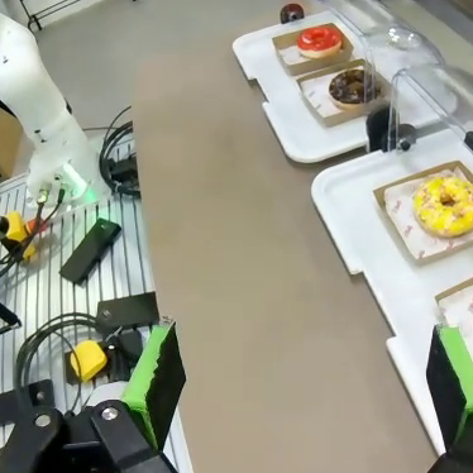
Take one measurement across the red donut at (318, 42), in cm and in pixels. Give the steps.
True size ≈ 9.1 cm
Edge pixels: (297, 46), (341, 37)
Size in the image = √((341 − 297)² + (46 − 37)²) = 45 px
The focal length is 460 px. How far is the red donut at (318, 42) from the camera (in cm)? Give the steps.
Distance = focal length × true size / size in the image = 460 × 9.1 / 45 = 93.0 cm
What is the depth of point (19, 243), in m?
0.87
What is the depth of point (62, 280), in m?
0.85
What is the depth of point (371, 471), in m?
0.43
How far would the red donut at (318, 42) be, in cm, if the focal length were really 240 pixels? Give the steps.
Distance = focal length × true size / size in the image = 240 × 9.1 / 45 = 48.5 cm
